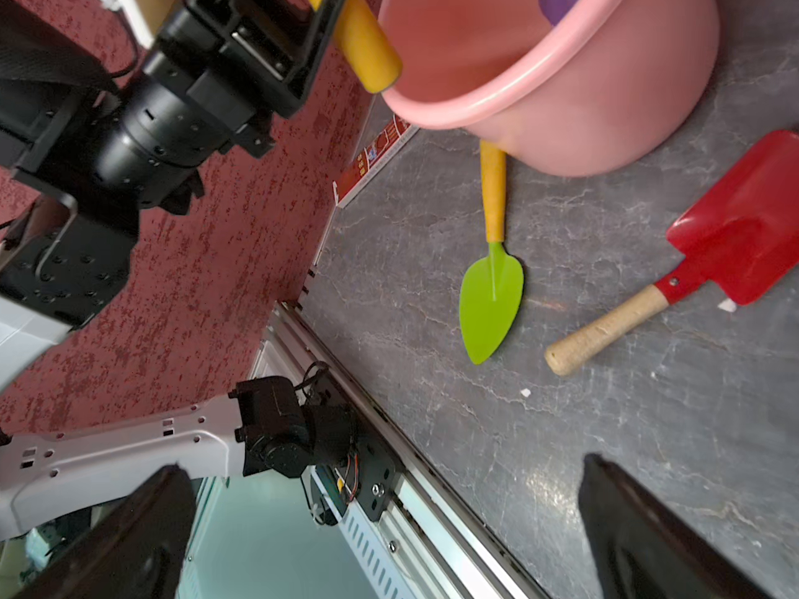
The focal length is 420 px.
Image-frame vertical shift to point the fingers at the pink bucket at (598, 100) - up
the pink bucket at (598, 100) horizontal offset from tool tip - right 133 millimeters
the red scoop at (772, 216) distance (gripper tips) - 307 millimeters
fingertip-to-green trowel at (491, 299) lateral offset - right 107 millimeters
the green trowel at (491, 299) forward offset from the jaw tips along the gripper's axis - 288 millimeters
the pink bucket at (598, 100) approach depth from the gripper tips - 209 millimeters
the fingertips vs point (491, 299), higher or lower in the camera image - lower
